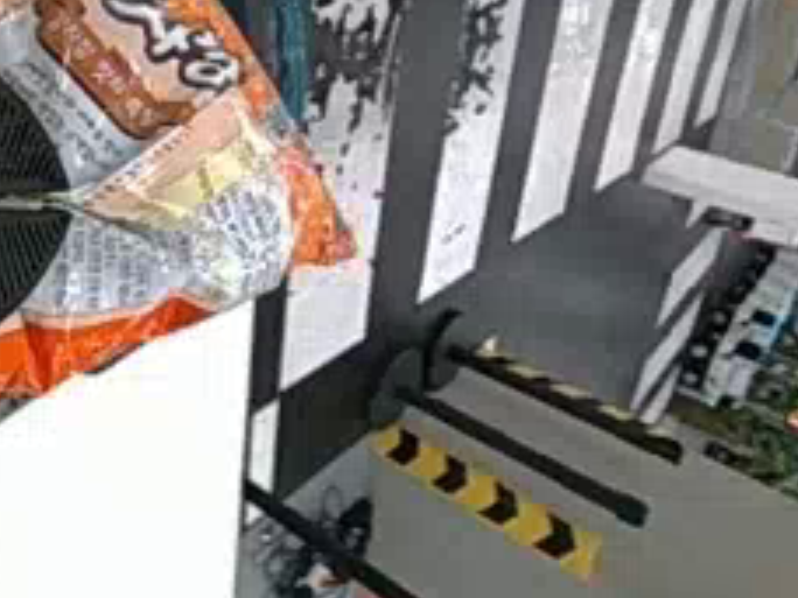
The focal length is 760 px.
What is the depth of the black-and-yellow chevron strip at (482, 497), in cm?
238.7
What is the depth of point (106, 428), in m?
0.579
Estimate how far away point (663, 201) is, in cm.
596.5
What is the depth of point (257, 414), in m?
2.215
